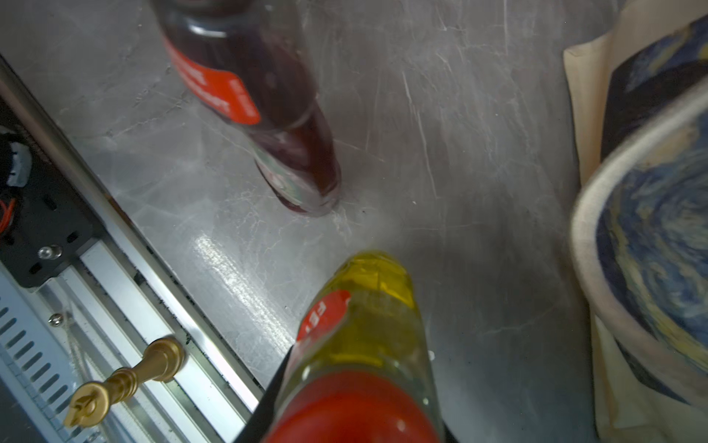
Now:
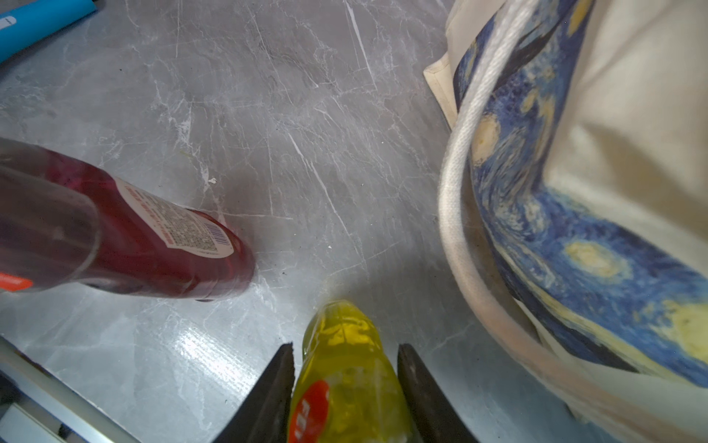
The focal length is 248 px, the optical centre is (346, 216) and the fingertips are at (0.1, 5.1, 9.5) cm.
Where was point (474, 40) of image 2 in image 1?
[687, 26]
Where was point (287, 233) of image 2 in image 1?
[376, 174]
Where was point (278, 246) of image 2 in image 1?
[365, 184]
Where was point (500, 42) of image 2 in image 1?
out of view
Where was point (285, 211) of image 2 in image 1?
[379, 152]
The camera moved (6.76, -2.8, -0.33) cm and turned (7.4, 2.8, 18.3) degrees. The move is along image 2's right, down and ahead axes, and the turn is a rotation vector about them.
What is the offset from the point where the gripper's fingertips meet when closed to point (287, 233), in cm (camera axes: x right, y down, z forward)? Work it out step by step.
Match in image 1: (376, 174)
Lens distortion: small
Corrected for the turn = (376, 174) rotated by (-7.4, -2.8, -18.3) degrees = (354, 201)
Disparity in x = 354 - 287 = 67 px
Pixels from centre = 354 - 346 = 8 px
Depth = (focal length · move right - pixels from centre · move ahead) / disparity = (248 · 6.76 - 8 · (-0.33)) / 67 = (1676.48 - (-2.64)) / 67 = 1679.12 / 67 = 25.1 cm
Right of the camera = (x - centre x) · depth / focal length = (287 - 346) · 25.1 / 248 = -6.0 cm
Down from the camera = (y - centre y) · depth / focal length = (233 - 216) · 25.1 / 248 = 1.7 cm
From the fingertips = (right, down, depth) - fingertips = (-6.0, 1.7, 25.1) - (0.1, 5.1, 9.5) = (-6.1, -3.4, 15.6) cm
Between the fingers? no
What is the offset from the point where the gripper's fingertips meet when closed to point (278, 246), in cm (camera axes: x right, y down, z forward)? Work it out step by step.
Match in image 1: (365, 184)
Lens distortion: small
Corrected for the turn = (365, 184) rotated by (-7.4, -2.8, -18.3) degrees = (347, 213)
Disparity in x = 347 - 278 = 69 px
Pixels from centre = 347 - 346 = 1 px
Depth = (focal length · move right - pixels from centre · move ahead) / disparity = (248 · 6.76 - 1 · (-0.33)) / 69 = (1676.48 - (-0.33)) / 69 = 1676.81 / 69 = 24.3 cm
Right of the camera ≈ -6.6 cm
Down from the camera ≈ 2.7 cm
From the fingertips = (right, down, depth) - fingertips = (-6.6, 2.7, 24.3) - (0.1, 5.1, 9.5) = (-6.7, -2.4, 14.8) cm
Between the fingers? no
